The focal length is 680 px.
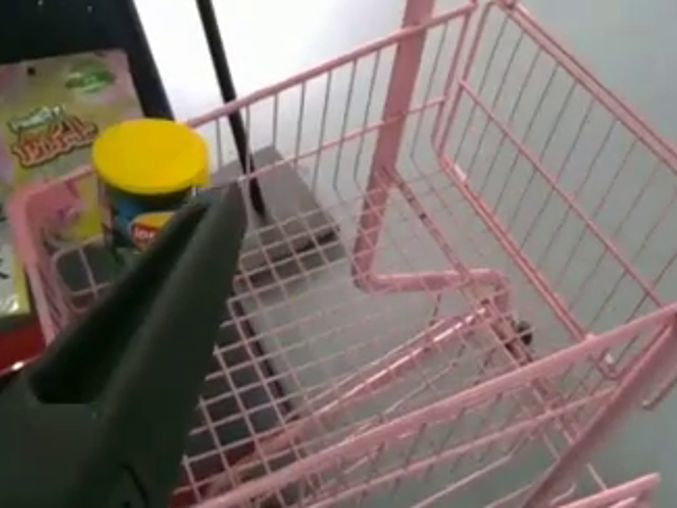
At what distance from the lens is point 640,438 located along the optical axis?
1.136 m

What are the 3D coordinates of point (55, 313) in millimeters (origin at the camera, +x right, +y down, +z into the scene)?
(-191, 41, 517)

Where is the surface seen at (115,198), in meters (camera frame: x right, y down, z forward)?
(-0.136, -0.034, 0.460)

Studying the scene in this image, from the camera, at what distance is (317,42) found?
1988 mm

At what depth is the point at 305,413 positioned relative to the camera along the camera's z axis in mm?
1099

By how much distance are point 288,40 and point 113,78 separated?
4.434ft

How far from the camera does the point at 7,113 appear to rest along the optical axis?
2.366 ft

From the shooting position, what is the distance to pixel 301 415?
1.099 m

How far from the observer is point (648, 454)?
1.118 metres

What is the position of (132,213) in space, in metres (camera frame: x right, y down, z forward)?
(-0.127, -0.025, 0.467)

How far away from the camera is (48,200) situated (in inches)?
23.20

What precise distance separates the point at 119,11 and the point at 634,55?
4.984 ft

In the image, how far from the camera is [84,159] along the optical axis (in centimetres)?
75.8

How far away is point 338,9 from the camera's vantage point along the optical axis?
81.69 inches
